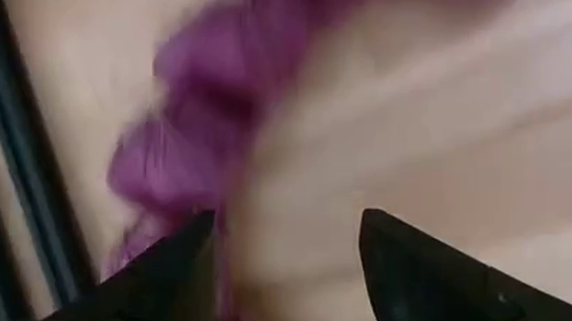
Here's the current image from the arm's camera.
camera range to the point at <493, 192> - 23.6 cm
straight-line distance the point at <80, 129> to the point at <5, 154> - 4.5 cm
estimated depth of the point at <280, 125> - 24.5 cm
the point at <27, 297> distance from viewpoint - 24.9 cm
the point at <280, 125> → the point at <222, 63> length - 7.5 cm
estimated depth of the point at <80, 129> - 25.3 cm
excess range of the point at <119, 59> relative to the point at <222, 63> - 7.7 cm
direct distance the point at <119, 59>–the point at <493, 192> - 20.8 cm
